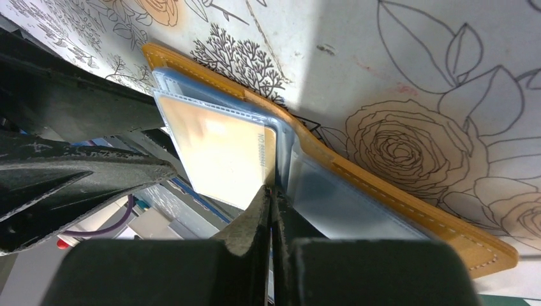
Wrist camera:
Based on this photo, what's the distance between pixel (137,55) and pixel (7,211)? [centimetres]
Approx. 9.1 centimetres.
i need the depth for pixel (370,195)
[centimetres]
Approx. 9.6 centimetres.
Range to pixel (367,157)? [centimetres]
Approx. 9.5 centimetres.
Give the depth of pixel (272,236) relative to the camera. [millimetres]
Approx. 82 millimetres.
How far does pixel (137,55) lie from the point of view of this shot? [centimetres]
Approx. 14.6 centimetres.
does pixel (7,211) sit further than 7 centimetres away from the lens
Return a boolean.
True
